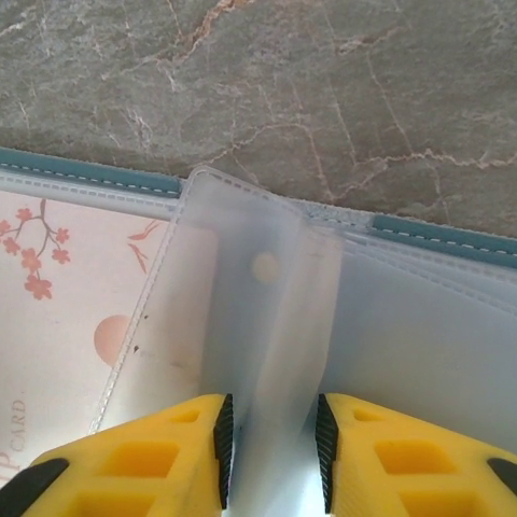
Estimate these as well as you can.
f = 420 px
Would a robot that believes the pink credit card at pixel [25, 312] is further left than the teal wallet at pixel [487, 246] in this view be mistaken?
no
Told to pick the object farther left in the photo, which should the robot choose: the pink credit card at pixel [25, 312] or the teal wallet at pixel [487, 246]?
the pink credit card
